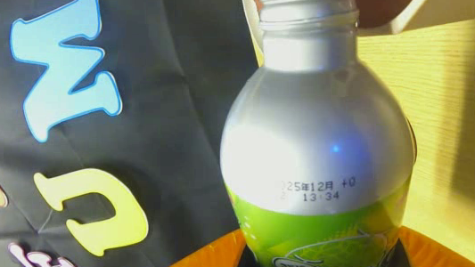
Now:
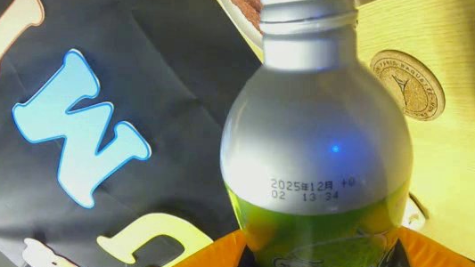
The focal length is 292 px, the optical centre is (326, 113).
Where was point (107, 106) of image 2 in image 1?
[98, 52]
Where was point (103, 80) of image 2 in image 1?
[106, 27]
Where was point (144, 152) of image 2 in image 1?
[115, 108]
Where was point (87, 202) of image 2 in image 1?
[41, 136]
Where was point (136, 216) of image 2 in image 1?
[81, 166]
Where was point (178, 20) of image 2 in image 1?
out of view
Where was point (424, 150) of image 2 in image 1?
hidden
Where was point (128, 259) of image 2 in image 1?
[57, 205]
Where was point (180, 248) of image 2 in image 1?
[111, 211]
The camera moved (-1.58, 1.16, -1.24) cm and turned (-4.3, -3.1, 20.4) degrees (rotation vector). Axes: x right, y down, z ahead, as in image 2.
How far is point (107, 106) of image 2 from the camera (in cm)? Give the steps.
Same point in image 1: (98, 52)
Lens distortion: too large to triangulate
Depth ≈ 55.1 cm
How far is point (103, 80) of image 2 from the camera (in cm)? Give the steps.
Same point in image 1: (106, 27)
Lens distortion: too large to triangulate
Depth ≈ 54.1 cm
